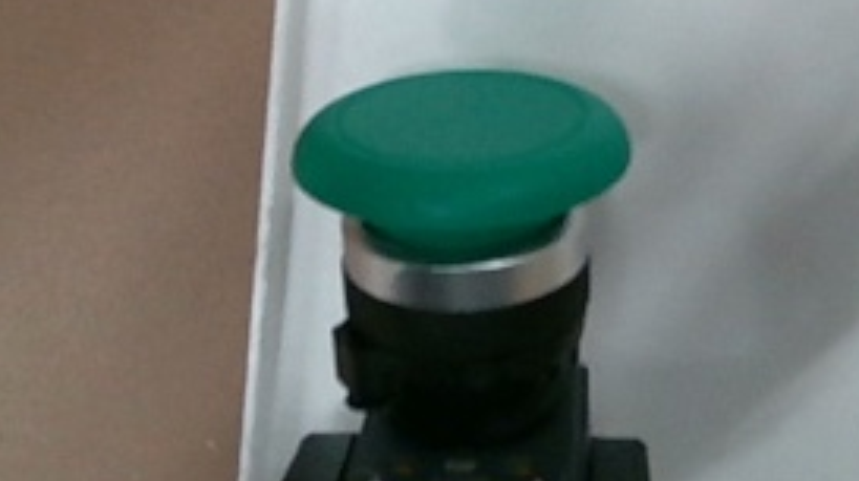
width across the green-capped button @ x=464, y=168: 4.0 cm
